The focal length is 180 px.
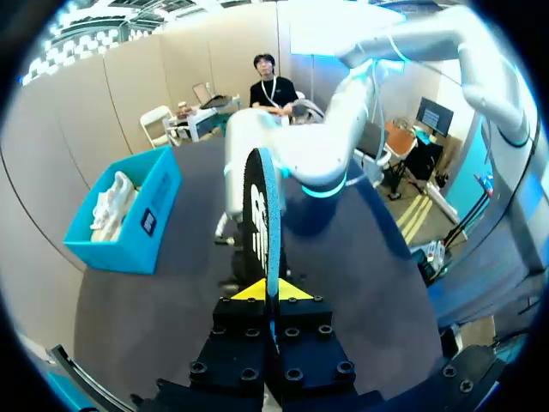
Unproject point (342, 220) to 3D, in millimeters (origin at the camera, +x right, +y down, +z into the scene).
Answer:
(179, 25, 444)

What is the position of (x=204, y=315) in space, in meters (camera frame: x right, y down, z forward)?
(-0.134, 0.205, 0.295)

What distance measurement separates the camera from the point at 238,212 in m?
0.255

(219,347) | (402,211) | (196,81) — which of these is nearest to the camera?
(219,347)

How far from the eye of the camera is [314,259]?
0.375 meters

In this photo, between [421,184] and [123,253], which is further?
[421,184]

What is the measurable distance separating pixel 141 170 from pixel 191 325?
21.78 inches

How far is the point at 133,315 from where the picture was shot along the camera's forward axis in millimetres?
270

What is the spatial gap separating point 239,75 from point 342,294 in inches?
84.62

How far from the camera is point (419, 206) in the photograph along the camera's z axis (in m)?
1.475

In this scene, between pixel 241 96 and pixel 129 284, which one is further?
pixel 241 96

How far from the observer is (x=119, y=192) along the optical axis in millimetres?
415

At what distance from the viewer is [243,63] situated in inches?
58.17

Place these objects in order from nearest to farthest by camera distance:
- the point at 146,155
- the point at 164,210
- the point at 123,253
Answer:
1. the point at 123,253
2. the point at 164,210
3. the point at 146,155

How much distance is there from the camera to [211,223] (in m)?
0.451

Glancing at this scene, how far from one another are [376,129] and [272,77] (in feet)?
3.401

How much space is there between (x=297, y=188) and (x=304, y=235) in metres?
0.166

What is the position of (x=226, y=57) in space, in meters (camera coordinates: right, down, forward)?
(-0.516, -1.686, 1.416)

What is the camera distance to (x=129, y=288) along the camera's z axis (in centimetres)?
31.4

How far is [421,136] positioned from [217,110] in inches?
90.74

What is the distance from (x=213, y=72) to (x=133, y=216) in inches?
81.24

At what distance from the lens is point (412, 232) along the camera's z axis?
1273 mm

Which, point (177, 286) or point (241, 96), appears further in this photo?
point (241, 96)
